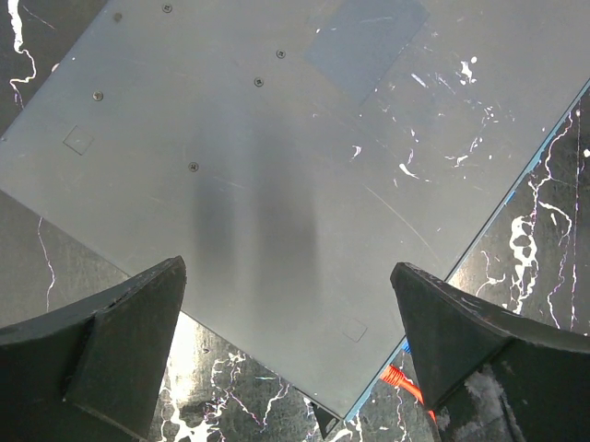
Query: I need to know: is pixel (223, 379) nearer the camera than the switch near (277, 184) is? Answer yes or no.
Result: no
Query: If you stretched a string from pixel (447, 317) straight to pixel (474, 291), how long would it be (centimetres)? Round it.
Result: 23
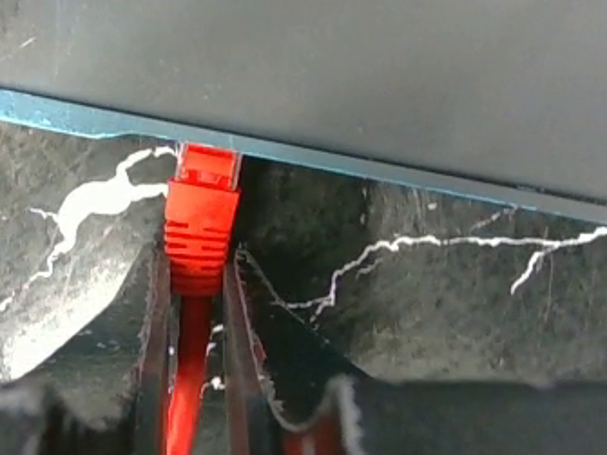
Query: I need to know: is the red plug near (205, 202) nearer the camera than pixel (240, 102) is? Answer yes or no.
Result: no
Query: If you stretched a string from pixel (363, 60) straight to the red plug near (205, 202), how long would it be (centimetres)? Round it.
Result: 4
